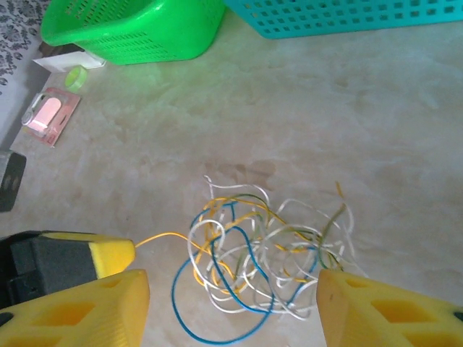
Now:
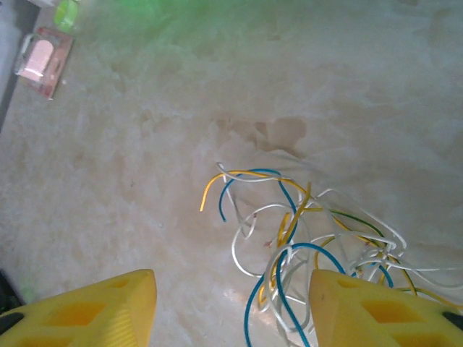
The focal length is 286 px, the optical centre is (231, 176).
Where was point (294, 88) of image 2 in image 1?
[265, 139]
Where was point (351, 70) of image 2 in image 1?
[306, 127]
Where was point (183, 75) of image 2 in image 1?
[178, 129]
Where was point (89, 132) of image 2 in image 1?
[89, 174]
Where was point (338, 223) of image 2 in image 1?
[301, 238]
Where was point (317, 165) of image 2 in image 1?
[283, 195]
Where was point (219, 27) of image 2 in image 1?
[209, 94]
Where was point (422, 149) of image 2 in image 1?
[356, 180]
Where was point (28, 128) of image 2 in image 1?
[25, 172]
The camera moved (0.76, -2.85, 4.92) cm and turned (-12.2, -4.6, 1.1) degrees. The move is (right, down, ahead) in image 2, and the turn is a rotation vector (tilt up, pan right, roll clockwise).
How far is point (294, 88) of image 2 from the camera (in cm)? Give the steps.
Same point in image 1: (265, 139)
Lens distortion: small
Without the rotation = (265, 139) rotated by (12.2, 4.6, -1.1) degrees = (290, 72)
Parallax in y = 72 − 88 = -16 px
Pixels from centre = 72 − 176 = -104 px
Depth = (focal length × move down − pixels from centre × move ahead) / parallax = (286 × (-2.85) − (-104) × 4.92) / (-16) = (-815.1 − (-511.68)) / (-16) = -303.42 / (-16) = 19.0 cm
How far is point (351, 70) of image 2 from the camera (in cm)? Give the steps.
Same point in image 1: (306, 127)
Lens distortion: small
Without the rotation = (306, 127) rotated by (12.2, 4.6, -1.1) degrees = (335, 57)
Parallax in x = 335 − 351 = -16 px
Pixels from centre = 335 − 231 = 104 px
Depth = (focal length × move right − pixels from centre × move ahead) / parallax = (286 × 0.76 − 104 × 4.92) / (-16) = (217.36 − 511.68) / (-16) = -294.32 / (-16) = 18.4 cm
